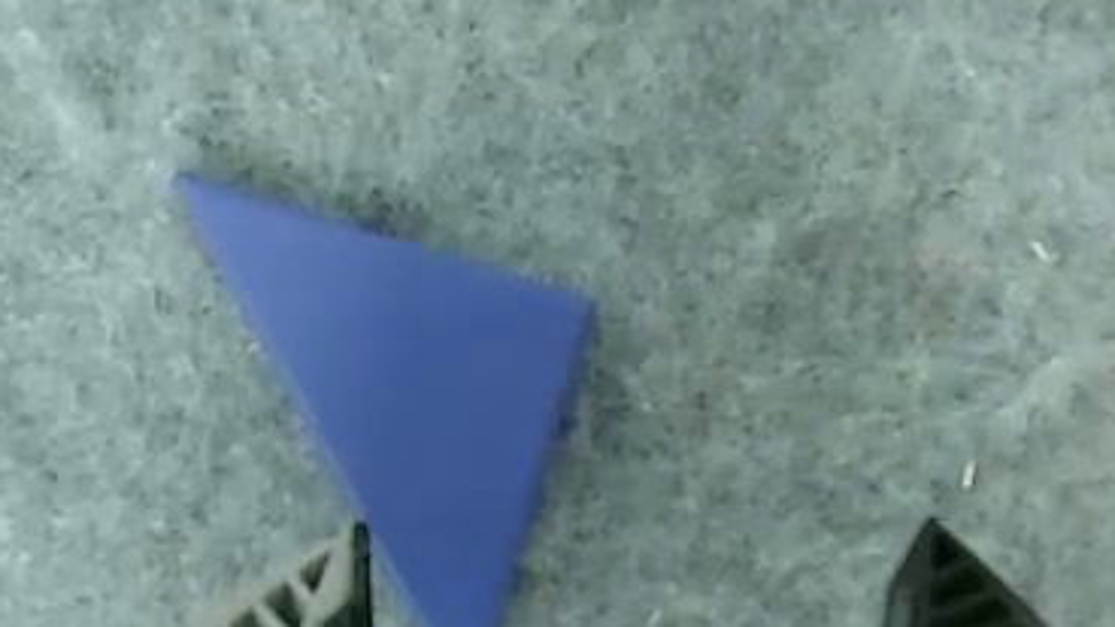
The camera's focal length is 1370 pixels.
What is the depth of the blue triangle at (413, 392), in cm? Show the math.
Actual size ≈ 3.3 cm
Edges: (321, 444), (585, 296)
Size in the image = sqrt((585 - 321)^2 + (444 - 296)^2) = 303 px
Depth = focal length * actual size / size in the image = 1370 * 3.3 / 303 = 14.9 cm
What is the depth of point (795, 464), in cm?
16.5
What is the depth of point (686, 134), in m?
0.16
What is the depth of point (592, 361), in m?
0.16
